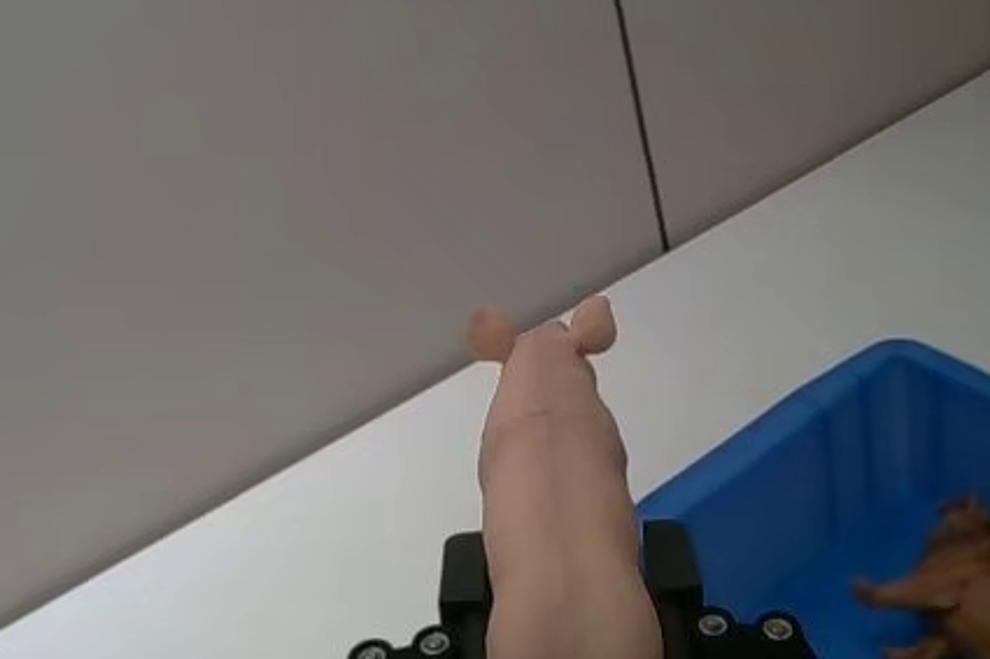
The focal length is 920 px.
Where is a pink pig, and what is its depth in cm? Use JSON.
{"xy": [574, 629], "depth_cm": 15.6}
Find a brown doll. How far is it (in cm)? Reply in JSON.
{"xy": [967, 587], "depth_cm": 29.7}
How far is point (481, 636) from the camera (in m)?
0.163
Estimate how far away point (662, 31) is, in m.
0.541
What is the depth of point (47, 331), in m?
0.405
